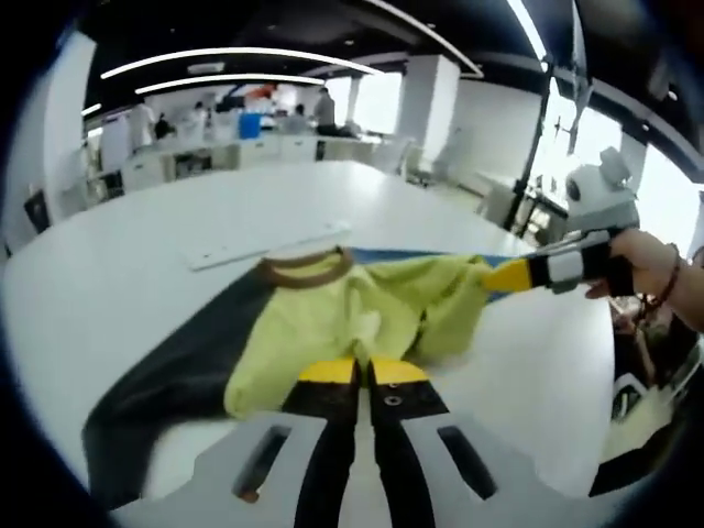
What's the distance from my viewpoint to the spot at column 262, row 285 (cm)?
Roughly 27.1 cm.
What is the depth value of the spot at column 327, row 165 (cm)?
Roughly 92.3 cm.
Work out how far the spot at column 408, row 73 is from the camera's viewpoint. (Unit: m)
Roughly 3.481 m.
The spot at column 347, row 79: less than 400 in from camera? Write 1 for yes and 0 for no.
1
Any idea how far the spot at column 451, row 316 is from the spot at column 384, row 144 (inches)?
Roughly 99.2 in.
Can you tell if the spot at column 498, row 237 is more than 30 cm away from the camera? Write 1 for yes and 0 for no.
1
